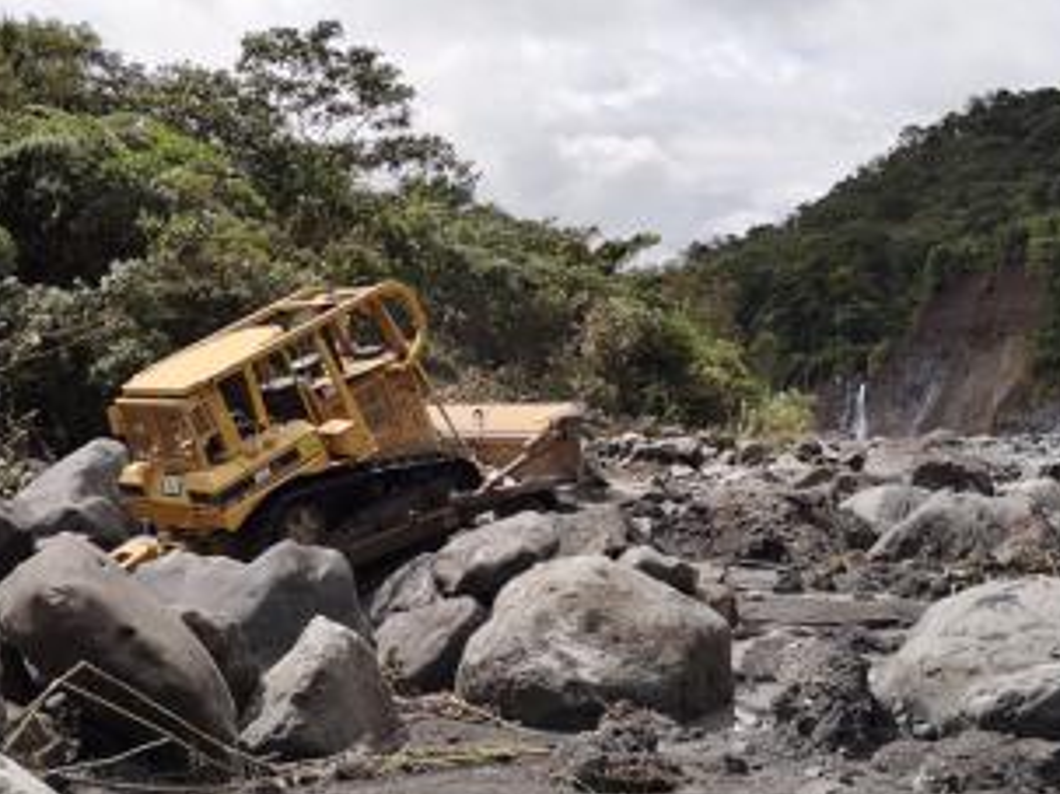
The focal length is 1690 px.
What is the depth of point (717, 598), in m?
9.031
